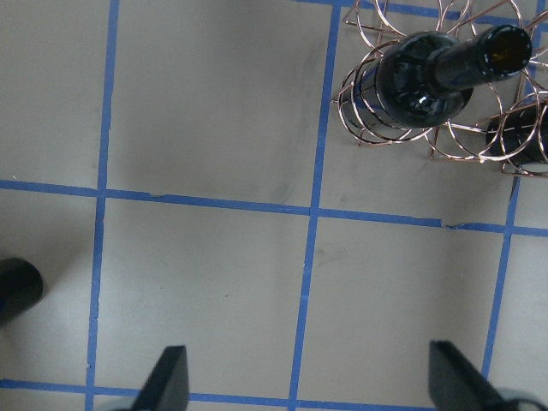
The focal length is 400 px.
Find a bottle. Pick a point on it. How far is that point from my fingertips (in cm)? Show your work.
Where the fingertips would meet: pixel (305, 351), depth ≈ 16.0 cm
Bottle: pixel (415, 87), depth ≈ 27.0 cm
Ahead = object depth - fingertip depth = 27.0 - 16.0 = 11.0 cm
Right of the fingertips ≈ 8.2 cm
Down from the fingertips ≈ -13.9 cm
Straight-line distance = √(ahead² + right² + down²) = √(11.0² + 8.2² + (-13.9)²) = 19.5 cm
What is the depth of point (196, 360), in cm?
47.4
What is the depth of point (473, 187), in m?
0.47
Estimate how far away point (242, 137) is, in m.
0.45
